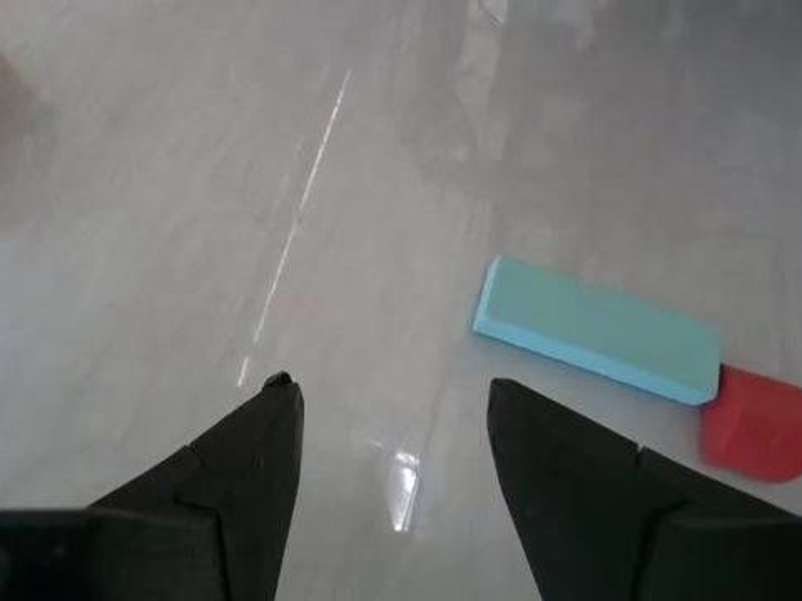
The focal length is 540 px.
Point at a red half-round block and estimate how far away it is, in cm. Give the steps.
Position in the image: (762, 424)
Edges: (746, 473), (776, 379)
Size in pixels = √((776 − 746)² + (473 − 379)²) = 99 px
Physical size ≈ 3.7 cm
Distance = focal length × physical size / size in pixels = 540 × 3.7 / 99 = 20.2 cm
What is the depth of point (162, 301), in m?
0.209
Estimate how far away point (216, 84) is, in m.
0.251
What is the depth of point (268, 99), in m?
0.250
